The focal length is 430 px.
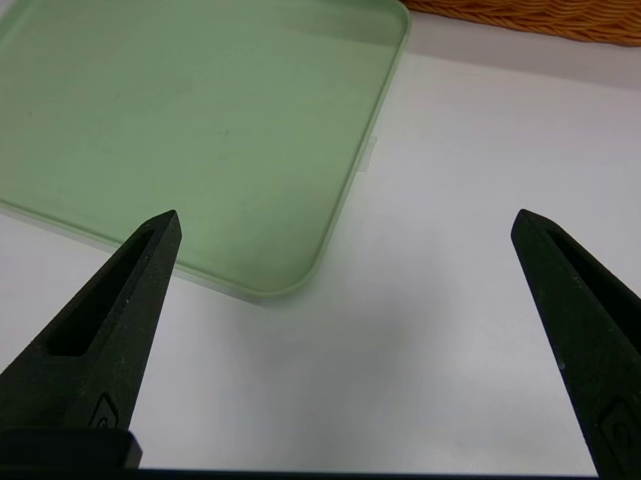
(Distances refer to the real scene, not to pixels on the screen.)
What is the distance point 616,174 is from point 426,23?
0.186 m

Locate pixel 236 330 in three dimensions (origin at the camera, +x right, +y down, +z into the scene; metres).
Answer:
(-0.054, 0.057, 0.272)

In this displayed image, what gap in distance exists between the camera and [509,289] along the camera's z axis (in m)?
0.264

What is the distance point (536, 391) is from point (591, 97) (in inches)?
8.33

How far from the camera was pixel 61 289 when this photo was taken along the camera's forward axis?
298 millimetres

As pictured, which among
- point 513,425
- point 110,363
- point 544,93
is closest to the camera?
point 110,363

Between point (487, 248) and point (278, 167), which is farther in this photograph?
point (278, 167)

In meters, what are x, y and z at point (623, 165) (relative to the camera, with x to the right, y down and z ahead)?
(0.199, -0.049, 0.289)

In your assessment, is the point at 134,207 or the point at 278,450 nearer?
the point at 278,450

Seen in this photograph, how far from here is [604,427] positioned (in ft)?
0.262

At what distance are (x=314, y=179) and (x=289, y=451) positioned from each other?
0.176m

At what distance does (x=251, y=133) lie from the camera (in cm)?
33.0

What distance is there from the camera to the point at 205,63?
1.197ft

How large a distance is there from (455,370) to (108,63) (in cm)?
37.6

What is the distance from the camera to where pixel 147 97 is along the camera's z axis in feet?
1.169

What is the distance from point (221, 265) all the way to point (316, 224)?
7.0 centimetres

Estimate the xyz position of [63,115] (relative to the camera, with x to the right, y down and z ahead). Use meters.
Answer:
(-0.218, -0.106, 0.360)

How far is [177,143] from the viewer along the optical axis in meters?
0.334

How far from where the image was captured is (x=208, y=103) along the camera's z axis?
1.137ft

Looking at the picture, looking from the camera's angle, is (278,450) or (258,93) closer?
(278,450)

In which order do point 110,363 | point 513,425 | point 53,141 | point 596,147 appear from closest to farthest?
point 110,363 → point 513,425 → point 596,147 → point 53,141

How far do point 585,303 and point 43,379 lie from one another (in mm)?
99

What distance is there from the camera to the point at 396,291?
0.889 ft
